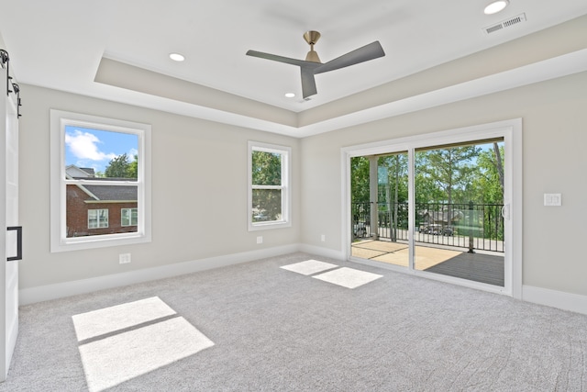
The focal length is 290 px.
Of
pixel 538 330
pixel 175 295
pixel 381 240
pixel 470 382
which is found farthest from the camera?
pixel 381 240

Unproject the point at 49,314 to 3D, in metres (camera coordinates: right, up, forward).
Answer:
(-2.41, -1.16, 2.86)

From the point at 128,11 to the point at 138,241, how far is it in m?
2.70

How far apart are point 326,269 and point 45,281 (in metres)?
3.54

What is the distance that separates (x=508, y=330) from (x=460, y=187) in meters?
1.88

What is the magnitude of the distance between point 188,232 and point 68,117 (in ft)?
6.73

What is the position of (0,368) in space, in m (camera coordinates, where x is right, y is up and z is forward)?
(-1.86, -1.10, 1.84)

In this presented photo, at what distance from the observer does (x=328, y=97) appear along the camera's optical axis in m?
4.50

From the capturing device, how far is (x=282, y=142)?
5.68 meters

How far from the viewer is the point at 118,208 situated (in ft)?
12.6

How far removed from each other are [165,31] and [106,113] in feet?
5.13

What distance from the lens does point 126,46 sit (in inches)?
117

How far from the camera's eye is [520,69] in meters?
2.83

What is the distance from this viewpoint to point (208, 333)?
248 centimetres

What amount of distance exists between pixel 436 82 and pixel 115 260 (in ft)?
14.8

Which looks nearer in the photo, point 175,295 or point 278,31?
point 278,31

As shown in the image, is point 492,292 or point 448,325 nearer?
point 448,325

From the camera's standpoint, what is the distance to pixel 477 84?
3.20 metres

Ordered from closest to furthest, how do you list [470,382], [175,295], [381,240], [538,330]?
[470,382], [538,330], [175,295], [381,240]

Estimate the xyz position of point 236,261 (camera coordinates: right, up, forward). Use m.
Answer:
(-0.97, -1.10, 4.92)

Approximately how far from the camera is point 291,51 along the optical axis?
3104 millimetres

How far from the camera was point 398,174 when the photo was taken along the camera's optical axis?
4.52 meters

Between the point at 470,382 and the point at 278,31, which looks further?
the point at 278,31
